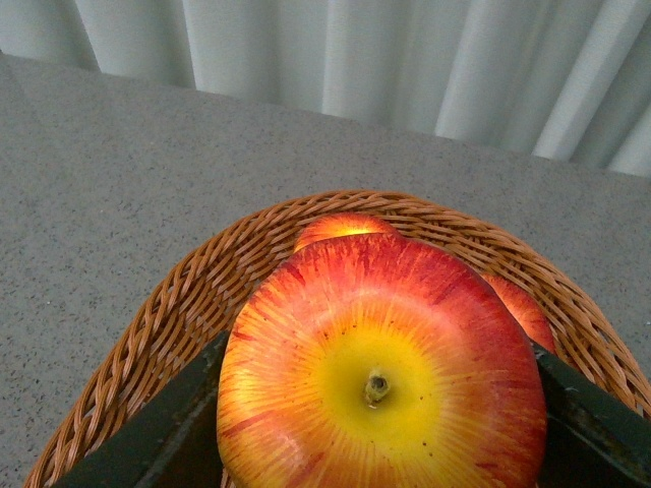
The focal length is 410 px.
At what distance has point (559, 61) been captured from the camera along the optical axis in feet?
1.304

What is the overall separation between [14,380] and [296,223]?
19.3 centimetres

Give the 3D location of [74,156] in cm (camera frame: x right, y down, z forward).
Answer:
(-25.3, -9.5, 40.7)

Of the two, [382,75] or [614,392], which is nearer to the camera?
[614,392]

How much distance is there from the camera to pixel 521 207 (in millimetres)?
380

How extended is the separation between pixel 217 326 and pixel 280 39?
1.256 feet

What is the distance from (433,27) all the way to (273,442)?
1.484 feet

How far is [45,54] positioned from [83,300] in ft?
1.551

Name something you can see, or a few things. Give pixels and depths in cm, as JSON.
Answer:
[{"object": "held apple", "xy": [380, 336], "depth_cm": 7.1}]

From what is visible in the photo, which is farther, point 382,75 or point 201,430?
point 382,75

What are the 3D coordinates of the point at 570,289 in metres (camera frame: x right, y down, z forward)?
(0.135, 0.022, 0.222)

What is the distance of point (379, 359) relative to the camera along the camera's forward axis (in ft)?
0.231

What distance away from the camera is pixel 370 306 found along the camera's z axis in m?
0.072

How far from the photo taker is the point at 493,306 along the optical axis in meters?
0.073

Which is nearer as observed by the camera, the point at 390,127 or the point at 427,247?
the point at 427,247

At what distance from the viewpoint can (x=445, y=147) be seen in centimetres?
45.4

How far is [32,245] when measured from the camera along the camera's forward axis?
1.040ft

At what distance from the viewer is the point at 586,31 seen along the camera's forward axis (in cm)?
36.8
